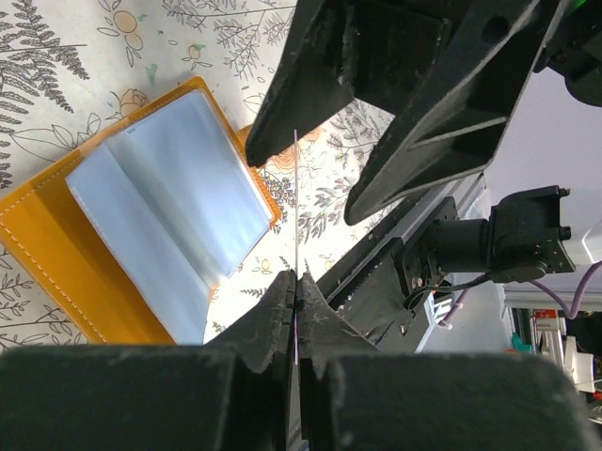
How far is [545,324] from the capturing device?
2.960ft

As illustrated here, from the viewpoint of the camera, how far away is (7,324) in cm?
15.6

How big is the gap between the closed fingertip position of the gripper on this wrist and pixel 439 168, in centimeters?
8.1

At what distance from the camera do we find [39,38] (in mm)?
175

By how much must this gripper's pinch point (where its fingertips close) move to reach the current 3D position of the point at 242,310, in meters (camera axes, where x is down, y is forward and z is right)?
(0.033, 0.104, -0.034)

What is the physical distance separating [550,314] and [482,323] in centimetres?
38.1

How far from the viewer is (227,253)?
22.8 centimetres

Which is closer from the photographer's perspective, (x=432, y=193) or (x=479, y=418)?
(x=479, y=418)

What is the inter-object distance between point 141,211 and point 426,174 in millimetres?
131

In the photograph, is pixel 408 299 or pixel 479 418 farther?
pixel 408 299

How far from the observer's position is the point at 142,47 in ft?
0.702

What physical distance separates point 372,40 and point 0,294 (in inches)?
7.56

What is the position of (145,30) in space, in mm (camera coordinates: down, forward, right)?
(-105, 216, -84)

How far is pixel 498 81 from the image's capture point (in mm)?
156

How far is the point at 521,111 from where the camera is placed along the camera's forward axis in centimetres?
66.5

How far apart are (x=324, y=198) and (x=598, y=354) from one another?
1325 mm

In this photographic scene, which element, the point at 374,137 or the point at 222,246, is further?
the point at 374,137

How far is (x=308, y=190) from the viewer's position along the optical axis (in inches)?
12.57

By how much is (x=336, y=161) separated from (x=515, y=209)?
0.207m

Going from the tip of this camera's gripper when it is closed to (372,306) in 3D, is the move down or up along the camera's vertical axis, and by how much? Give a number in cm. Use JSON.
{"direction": "down", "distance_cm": 5.6}

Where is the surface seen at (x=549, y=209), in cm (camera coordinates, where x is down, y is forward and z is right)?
(-1.5, 39.5, 24.4)

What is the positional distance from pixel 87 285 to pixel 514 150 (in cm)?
71.8

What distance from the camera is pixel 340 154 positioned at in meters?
0.359

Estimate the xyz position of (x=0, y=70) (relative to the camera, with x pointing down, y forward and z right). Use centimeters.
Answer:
(-6.3, 16.2, -12.2)

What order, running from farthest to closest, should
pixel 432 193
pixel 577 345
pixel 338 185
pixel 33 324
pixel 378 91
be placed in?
pixel 577 345, pixel 432 193, pixel 338 185, pixel 378 91, pixel 33 324

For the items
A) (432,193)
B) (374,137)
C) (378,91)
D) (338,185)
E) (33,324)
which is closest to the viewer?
(33,324)

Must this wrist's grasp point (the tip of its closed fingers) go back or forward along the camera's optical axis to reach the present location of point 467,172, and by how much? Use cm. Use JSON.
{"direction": "forward", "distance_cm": 2.6}
